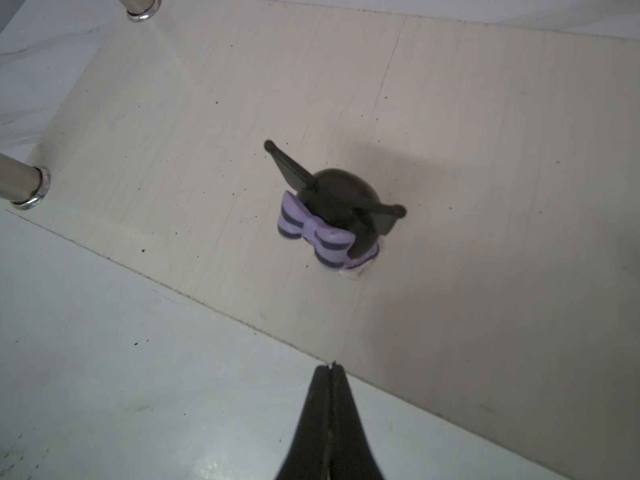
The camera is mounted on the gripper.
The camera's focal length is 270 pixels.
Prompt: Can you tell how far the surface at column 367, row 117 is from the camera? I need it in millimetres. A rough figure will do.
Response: 152

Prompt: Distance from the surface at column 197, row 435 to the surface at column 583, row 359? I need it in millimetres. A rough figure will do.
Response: 224

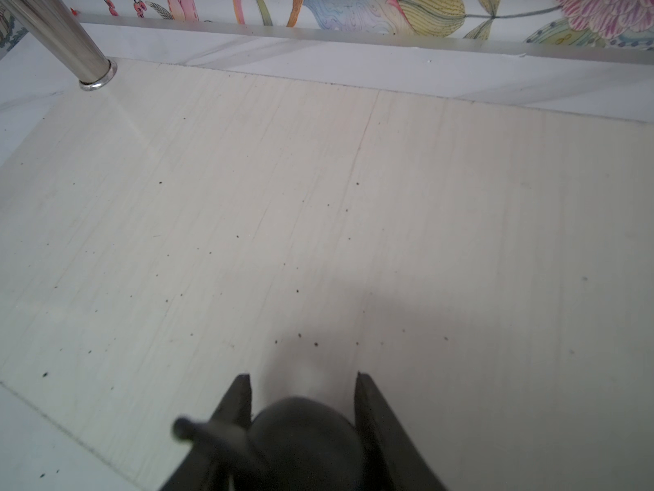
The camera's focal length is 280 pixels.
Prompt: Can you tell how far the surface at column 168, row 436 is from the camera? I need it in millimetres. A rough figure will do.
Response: 103

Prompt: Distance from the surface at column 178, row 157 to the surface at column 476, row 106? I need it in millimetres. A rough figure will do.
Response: 165

